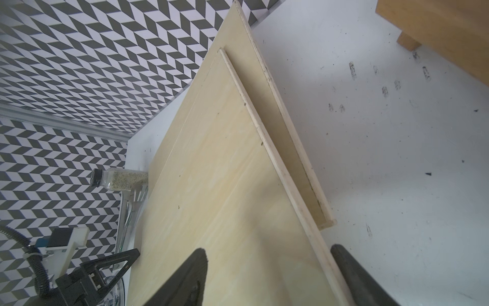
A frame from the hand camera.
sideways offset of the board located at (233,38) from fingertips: left 0.9 inches
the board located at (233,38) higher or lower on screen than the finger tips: higher
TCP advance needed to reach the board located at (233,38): 6.2 inches
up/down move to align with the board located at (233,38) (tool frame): up 4.4 inches
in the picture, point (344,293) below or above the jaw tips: below
